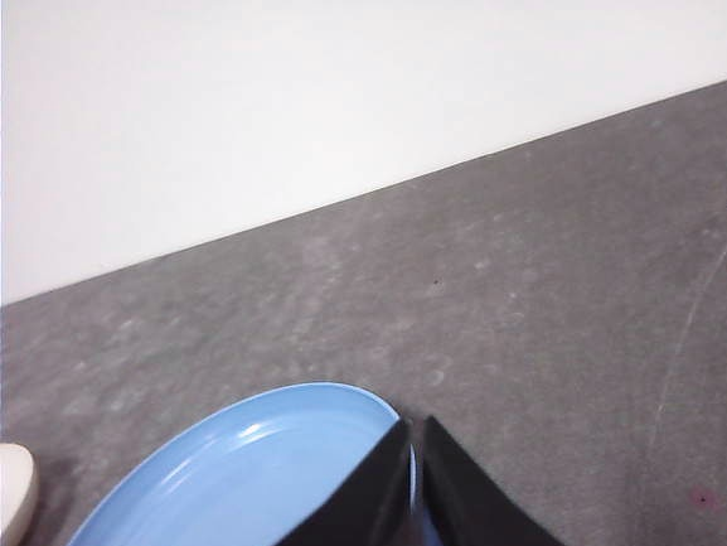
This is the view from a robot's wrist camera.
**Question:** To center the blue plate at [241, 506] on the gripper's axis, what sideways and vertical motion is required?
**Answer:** left by 9.7 centimetres and down by 15.1 centimetres

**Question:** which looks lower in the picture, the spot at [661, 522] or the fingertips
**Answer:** the spot at [661, 522]

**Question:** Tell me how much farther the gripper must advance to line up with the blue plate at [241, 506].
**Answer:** 15.3 centimetres

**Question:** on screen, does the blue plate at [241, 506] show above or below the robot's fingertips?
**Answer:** below

